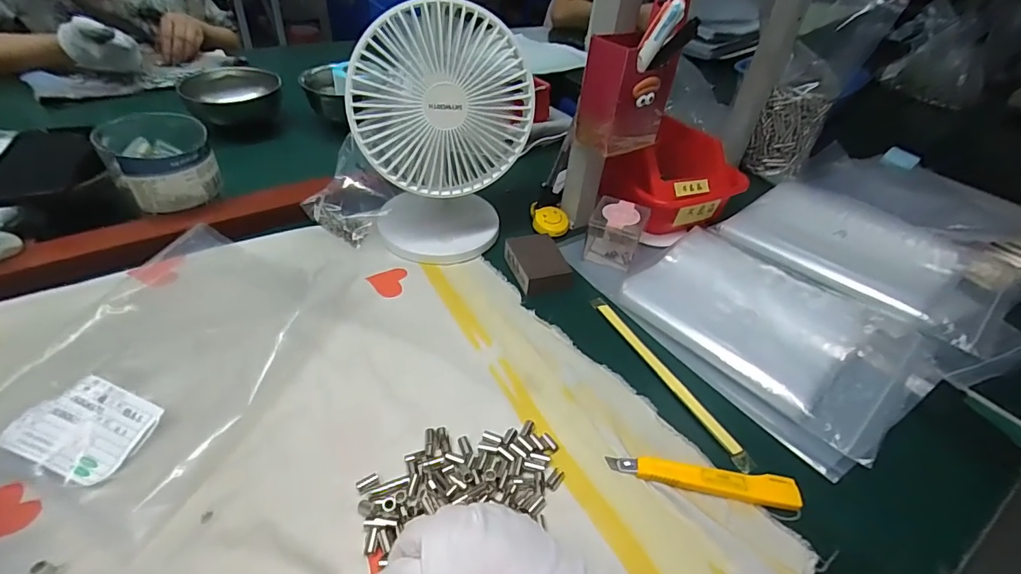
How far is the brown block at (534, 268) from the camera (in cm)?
51.1
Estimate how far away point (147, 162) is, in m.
0.49
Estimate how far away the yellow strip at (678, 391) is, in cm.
42.9
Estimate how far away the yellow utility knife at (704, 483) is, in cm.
35.0
